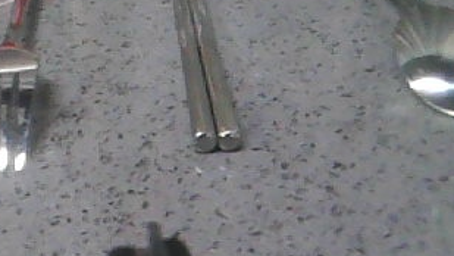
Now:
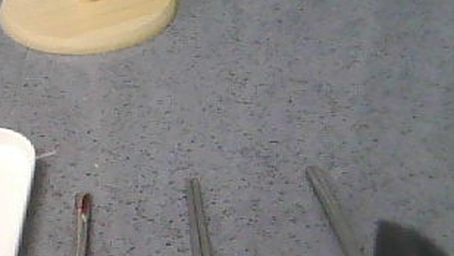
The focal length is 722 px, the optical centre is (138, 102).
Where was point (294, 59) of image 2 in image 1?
out of view
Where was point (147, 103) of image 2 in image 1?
out of view
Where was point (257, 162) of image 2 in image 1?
out of view
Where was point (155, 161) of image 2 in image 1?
out of view
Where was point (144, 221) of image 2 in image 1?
out of view
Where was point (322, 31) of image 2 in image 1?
out of view
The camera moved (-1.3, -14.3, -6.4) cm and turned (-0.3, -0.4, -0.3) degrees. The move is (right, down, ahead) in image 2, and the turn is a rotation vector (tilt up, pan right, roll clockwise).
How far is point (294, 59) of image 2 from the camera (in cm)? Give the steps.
Match in image 1: out of view, so can't triangulate
Estimated depth ≈ 53.8 cm
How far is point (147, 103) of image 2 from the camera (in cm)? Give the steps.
Match in image 1: out of view, so can't triangulate
Estimated depth ≈ 50.3 cm
